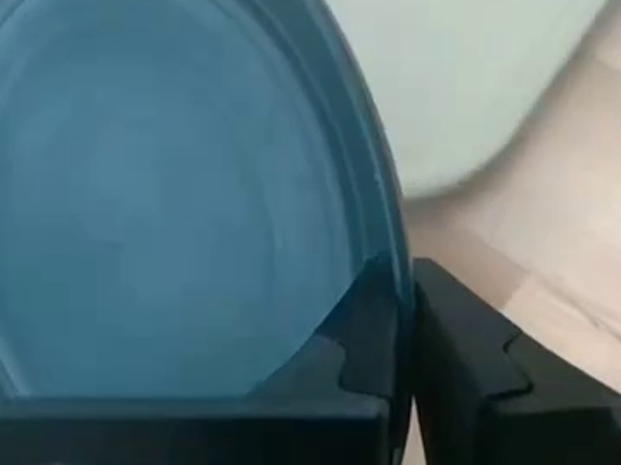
Prompt: Tell me the depth offset from the point at column 454, row 341 to the point at column 400, row 35. Use cm.
Response: 19.4 cm

Prompt: Which of the two, the point at column 75, row 139 or the point at column 383, row 296, is further from the camera?
Response: The point at column 75, row 139

Prompt: Okay, the point at column 135, row 358 versus the point at column 192, row 102: which one's closer to the camera?
Response: The point at column 192, row 102

Prompt: What is the distance between the camera and the point at column 251, row 341? Use cm.
Response: 13.0 cm

